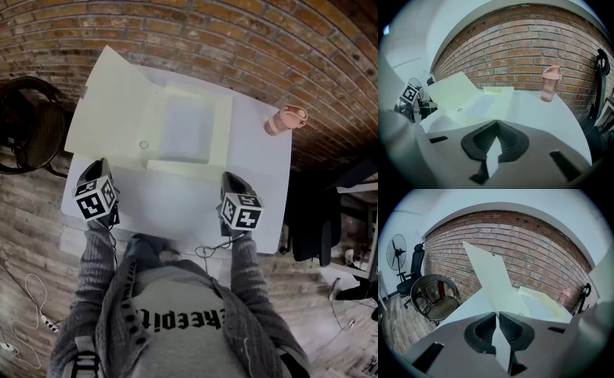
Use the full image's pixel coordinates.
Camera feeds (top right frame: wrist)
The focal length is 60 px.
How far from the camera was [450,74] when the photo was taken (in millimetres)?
736

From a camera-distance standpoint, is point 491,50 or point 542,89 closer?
point 542,89

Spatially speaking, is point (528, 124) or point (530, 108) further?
point (530, 108)

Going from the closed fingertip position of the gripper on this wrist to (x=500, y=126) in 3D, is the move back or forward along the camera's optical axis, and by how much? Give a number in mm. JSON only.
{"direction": "back", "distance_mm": 18}

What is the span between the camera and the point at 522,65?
1.105ft

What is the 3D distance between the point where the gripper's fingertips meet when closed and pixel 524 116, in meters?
0.16

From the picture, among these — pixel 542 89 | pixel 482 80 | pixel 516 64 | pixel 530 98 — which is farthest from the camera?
pixel 482 80

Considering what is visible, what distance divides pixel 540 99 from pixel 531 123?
0.18m

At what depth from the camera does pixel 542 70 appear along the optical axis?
0.29 meters

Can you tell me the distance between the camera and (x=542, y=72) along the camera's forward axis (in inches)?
11.68

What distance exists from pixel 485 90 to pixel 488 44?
0.38 metres

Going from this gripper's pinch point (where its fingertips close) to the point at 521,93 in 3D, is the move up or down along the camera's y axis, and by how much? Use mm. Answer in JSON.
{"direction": "up", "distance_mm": 49}

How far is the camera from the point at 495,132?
9.6 centimetres

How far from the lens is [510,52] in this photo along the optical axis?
327 mm

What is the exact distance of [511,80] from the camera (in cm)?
41.1

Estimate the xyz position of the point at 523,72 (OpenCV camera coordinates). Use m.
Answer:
(0.183, -0.141, 0.355)

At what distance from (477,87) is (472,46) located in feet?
1.39

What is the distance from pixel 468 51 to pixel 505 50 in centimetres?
37.3

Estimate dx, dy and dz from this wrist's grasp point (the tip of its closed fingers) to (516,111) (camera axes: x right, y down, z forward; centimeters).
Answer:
(9.8, 3.2, 13.2)

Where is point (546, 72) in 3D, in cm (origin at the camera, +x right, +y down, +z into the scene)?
(23.2, -9.2, 19.9)

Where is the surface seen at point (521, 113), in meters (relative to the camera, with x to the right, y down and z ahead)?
(0.108, 0.090, 0.220)

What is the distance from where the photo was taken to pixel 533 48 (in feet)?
0.85

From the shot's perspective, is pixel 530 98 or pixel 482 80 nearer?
pixel 530 98

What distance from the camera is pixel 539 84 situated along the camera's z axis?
0.34m

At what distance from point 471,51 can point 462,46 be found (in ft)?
0.50

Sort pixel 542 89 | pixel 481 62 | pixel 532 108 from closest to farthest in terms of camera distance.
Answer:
pixel 532 108
pixel 542 89
pixel 481 62

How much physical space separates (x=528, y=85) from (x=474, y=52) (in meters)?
0.55
